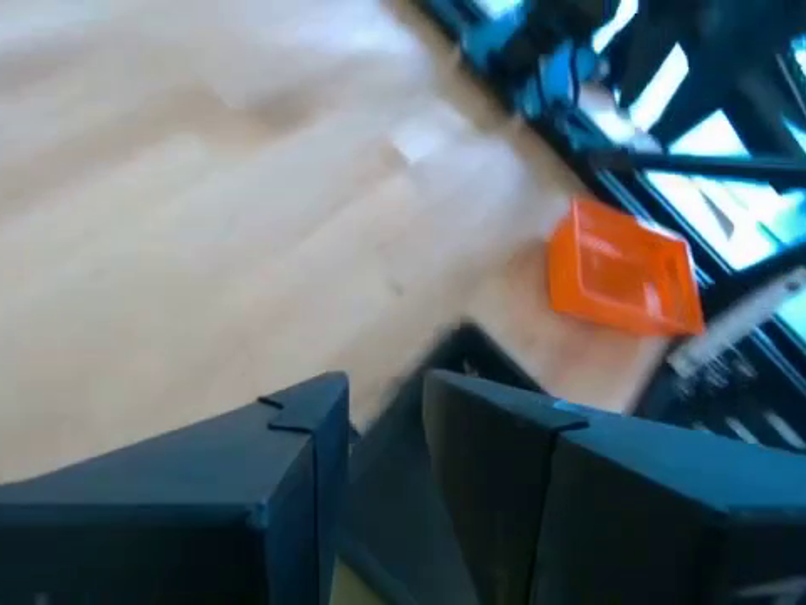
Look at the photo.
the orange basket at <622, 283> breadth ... 6.8 inches.
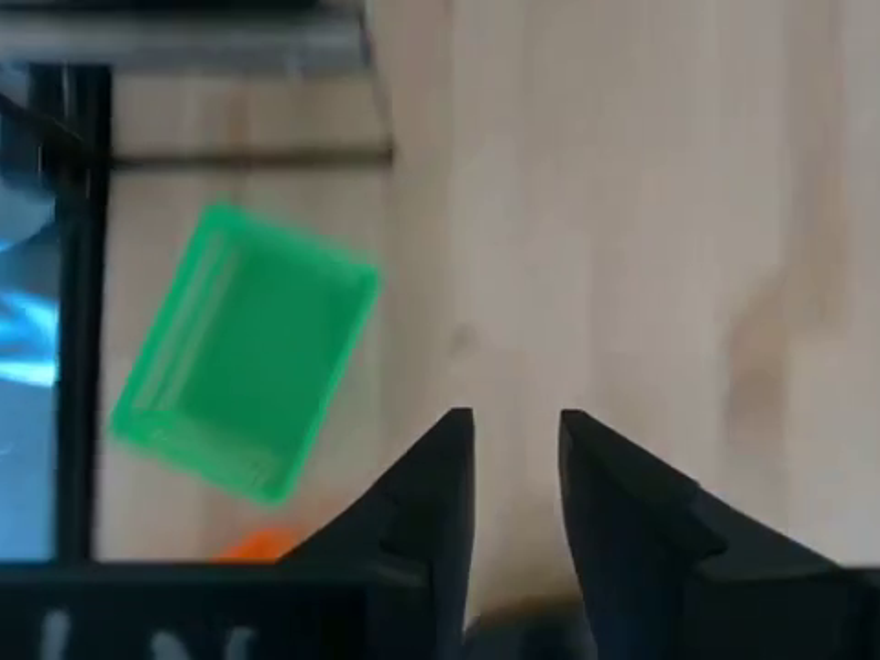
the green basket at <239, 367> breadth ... 4.7 inches.
